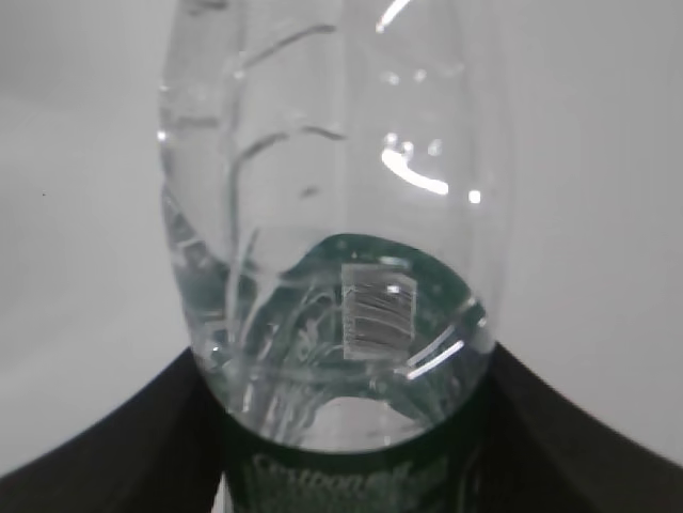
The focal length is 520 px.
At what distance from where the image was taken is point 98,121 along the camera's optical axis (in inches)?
11.05

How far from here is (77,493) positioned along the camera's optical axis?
6.3 centimetres

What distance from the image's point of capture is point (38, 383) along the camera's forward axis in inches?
10.35

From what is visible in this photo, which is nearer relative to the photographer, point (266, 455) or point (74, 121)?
point (266, 455)

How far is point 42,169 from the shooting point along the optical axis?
0.247 meters

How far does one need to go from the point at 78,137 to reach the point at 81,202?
0.110 feet

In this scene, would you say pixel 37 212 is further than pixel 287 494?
Yes

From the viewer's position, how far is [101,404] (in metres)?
0.316

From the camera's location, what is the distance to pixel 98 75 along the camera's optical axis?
10.91 inches

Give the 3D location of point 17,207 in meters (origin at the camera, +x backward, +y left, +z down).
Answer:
(-0.236, 0.146, -0.013)

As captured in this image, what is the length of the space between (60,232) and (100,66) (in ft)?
0.292

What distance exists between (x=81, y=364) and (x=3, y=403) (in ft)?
0.173

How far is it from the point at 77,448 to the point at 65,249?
22.5 centimetres

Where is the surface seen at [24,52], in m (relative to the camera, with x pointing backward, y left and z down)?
(-0.228, 0.138, -0.080)

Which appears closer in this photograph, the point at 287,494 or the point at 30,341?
the point at 287,494

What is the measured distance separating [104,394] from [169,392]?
0.870 feet

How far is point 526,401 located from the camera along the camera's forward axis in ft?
0.274

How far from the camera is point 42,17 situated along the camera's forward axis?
0.235 m

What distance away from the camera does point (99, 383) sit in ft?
1.020

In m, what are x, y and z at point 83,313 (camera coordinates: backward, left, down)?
(-0.290, 0.143, 0.042)
